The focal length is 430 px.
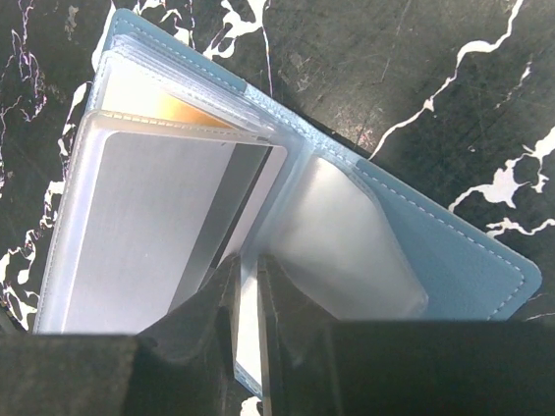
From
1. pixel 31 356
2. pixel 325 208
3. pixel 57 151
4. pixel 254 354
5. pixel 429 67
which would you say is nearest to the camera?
pixel 31 356

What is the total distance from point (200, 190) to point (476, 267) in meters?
0.081

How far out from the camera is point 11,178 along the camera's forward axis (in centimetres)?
20.7

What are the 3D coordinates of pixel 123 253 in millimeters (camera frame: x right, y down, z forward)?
(-43, 13, 117)

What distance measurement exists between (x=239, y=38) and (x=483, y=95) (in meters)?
0.073

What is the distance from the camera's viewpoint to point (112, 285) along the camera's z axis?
0.403ft

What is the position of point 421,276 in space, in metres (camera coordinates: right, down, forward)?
(0.043, 0.021, 0.130)

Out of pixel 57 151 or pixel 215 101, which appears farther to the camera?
pixel 57 151

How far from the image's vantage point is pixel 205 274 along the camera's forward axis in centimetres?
14.6

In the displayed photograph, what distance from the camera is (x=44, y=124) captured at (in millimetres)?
185

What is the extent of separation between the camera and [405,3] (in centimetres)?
11.2

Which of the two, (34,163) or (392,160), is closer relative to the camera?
(392,160)

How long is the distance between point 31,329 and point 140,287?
0.158 meters

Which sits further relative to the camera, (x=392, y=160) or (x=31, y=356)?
(x=392, y=160)

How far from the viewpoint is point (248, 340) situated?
0.538ft

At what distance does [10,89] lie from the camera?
0.188 metres

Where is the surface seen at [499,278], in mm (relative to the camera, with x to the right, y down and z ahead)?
(61, 19, 121)

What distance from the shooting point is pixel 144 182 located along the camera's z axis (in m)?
0.107

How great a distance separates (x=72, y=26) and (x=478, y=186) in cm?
15.6

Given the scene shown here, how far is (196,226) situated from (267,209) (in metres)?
0.025

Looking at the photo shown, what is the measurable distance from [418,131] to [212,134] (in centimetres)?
5.7

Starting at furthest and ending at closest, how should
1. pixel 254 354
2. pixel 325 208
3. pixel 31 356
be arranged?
pixel 254 354
pixel 325 208
pixel 31 356

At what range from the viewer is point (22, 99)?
18.6cm
